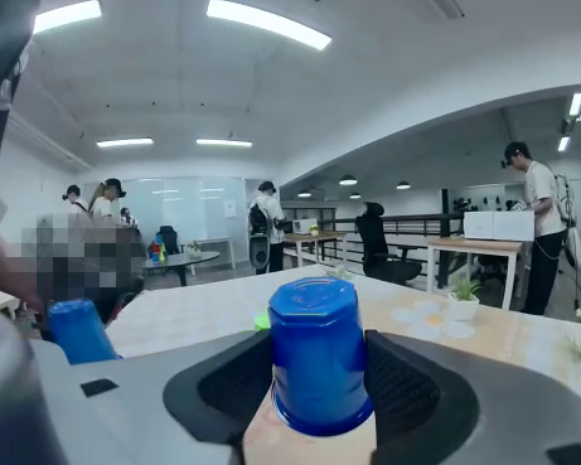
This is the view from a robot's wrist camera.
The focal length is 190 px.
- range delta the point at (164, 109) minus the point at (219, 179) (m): -1.4
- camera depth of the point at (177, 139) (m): 4.4
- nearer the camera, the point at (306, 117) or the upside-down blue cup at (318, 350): upside-down blue cup at (318, 350)
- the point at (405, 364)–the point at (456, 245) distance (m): 1.8
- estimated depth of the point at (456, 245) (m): 1.2
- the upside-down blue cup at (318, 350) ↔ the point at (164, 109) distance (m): 5.4
